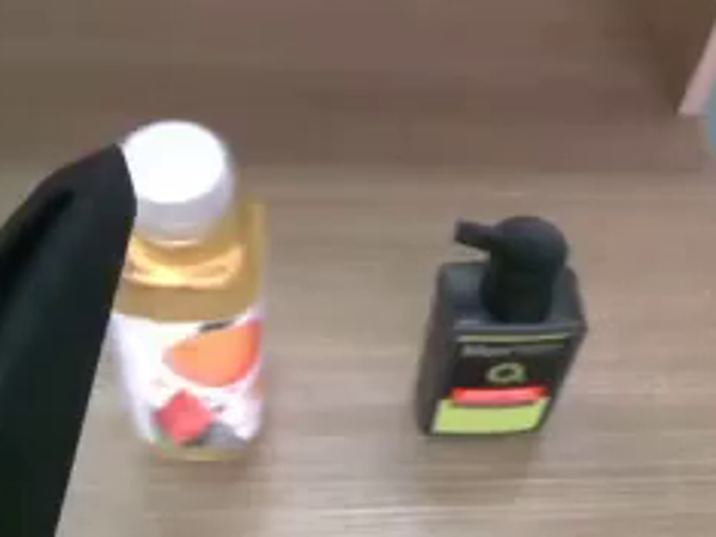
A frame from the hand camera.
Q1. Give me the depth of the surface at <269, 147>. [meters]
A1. 0.610 m or so.

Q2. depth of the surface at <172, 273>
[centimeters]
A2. 37.8 cm.

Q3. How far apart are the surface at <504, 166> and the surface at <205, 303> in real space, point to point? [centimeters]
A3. It comes to 28.7 cm.

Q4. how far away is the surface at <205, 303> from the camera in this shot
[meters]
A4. It's roughly 0.387 m from the lens.

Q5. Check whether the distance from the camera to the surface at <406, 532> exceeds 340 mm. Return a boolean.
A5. true

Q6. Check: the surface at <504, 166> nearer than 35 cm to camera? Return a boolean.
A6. false

